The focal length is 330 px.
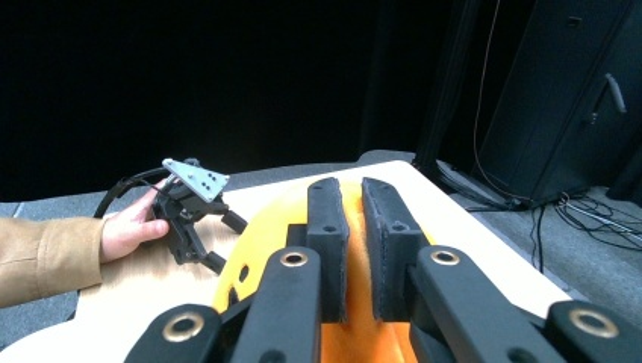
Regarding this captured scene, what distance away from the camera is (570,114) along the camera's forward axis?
1.27m

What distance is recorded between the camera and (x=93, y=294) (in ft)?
1.34

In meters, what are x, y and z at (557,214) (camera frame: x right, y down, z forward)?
(1.190, 0.158, 1.627)

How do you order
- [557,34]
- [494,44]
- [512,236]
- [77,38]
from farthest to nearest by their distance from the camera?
[512,236], [494,44], [557,34], [77,38]

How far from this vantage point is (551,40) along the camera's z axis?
1.25m

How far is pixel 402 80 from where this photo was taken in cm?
161.5

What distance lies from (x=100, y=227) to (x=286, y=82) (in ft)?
3.64

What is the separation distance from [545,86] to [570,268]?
2.449 ft

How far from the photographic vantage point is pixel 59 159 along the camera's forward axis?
1235 millimetres

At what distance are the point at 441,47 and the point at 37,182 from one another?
5.986ft

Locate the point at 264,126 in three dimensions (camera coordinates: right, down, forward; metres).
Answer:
(-0.249, -0.253, 1.479)

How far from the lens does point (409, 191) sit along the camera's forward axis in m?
0.62

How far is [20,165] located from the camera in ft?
3.94

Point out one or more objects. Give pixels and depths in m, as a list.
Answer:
- orange toy [356,331]: 0.085 m

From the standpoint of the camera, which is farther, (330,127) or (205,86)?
(330,127)

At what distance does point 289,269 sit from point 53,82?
1.41m

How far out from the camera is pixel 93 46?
3.551 ft

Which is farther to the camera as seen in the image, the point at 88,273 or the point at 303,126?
the point at 303,126
